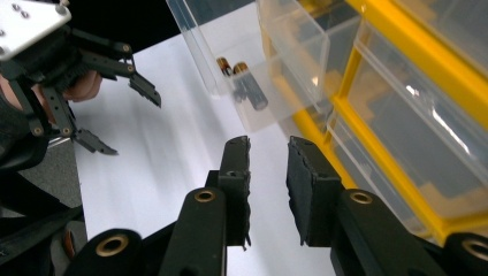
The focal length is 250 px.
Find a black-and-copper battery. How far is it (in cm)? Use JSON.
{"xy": [246, 83], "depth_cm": 16.2}
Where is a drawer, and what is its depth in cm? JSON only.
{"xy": [433, 138], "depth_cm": 14.3}
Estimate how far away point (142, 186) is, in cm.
33.9
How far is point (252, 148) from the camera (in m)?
0.34
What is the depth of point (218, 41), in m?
0.28
